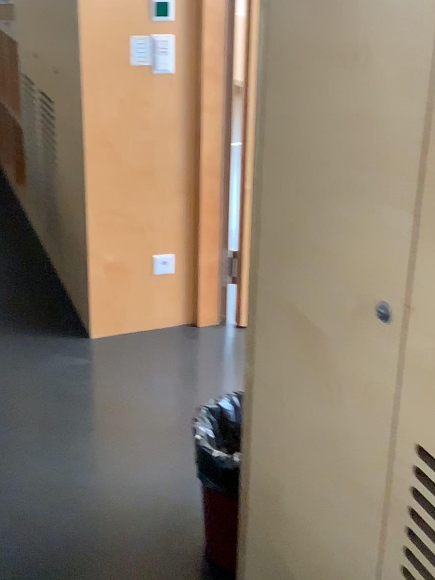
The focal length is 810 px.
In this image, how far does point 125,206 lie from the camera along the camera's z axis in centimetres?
329

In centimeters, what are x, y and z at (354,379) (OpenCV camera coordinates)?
(23, 15, 135)

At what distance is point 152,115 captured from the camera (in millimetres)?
3182

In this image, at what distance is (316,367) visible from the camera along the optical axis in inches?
58.7

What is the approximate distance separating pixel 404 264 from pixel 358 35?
353 millimetres

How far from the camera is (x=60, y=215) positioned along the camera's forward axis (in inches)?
143

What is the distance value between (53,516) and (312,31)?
1.64 m

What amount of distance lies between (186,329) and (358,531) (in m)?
2.20

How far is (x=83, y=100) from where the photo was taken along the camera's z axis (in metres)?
3.07

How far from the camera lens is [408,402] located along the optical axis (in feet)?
3.99

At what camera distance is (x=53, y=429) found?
280cm

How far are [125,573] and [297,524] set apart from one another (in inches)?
28.4

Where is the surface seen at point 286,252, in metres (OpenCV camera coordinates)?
(0.13, -0.07, 1.54)

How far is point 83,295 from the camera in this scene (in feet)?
11.2

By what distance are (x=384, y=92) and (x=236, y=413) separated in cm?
98

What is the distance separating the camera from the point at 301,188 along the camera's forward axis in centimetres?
146

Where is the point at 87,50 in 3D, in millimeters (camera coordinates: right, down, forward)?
(-487, -894, 2989)
